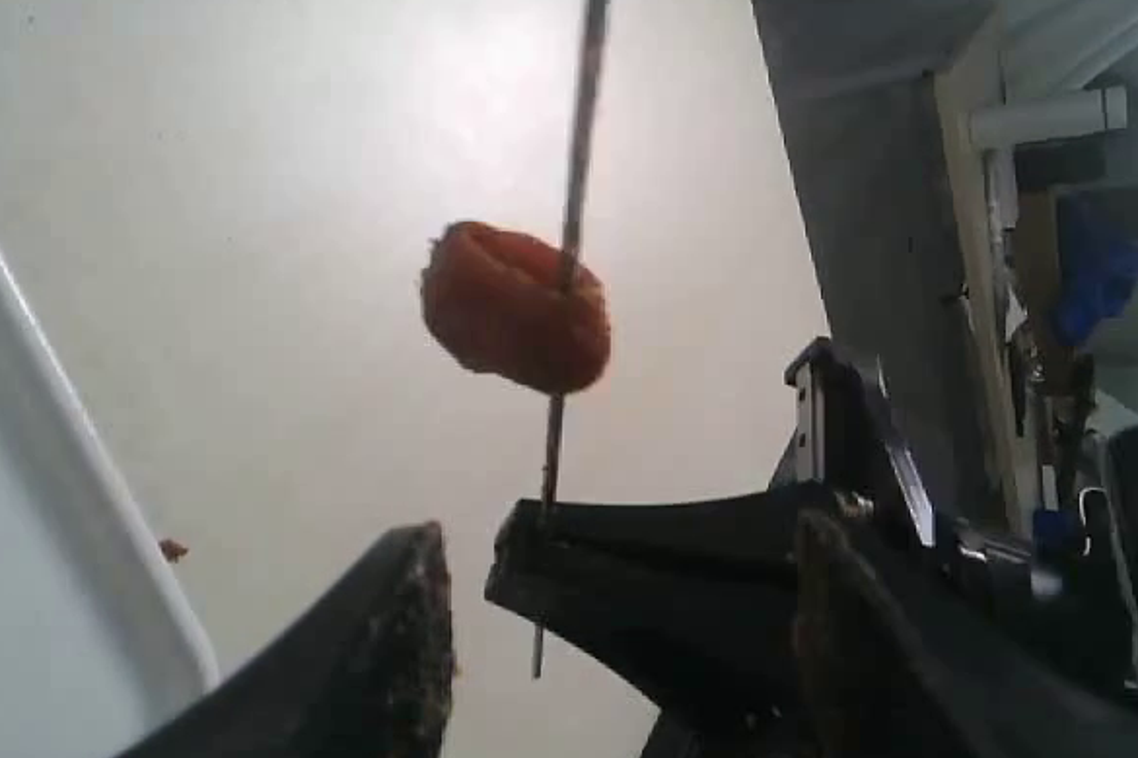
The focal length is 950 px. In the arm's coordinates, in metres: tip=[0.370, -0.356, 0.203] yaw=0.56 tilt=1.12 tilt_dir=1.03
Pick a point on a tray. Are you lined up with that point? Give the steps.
Tray: pixel (98, 644)
Going straight down, the gripper lands: left of the image
Gap right in the image: about 0.075 m
Gap up in the image: about -0.050 m
Image right, in the arm's axes = (cos(yaw), sin(yaw)) = (cos(0.56), sin(0.56)) = (0.847, 0.531)
Image up, in the arm's axes = (-sin(yaw), cos(yaw)) = (-0.531, 0.847)
Move = gap right * image right + gap up * image up = 0.075 * (0.847, 0.531) + (-0.050) * (-0.531, 0.847) = (0.090, -0.003) m
Target = tip + move = (0.370, -0.356) + (0.090, -0.003) = (0.460, -0.359) m
Distance to move = sqrt(0.090^2 + (-0.003)^2) = 0.090 m
Lined up (within 0.02 m)? 0.090 >= 0.02, so no
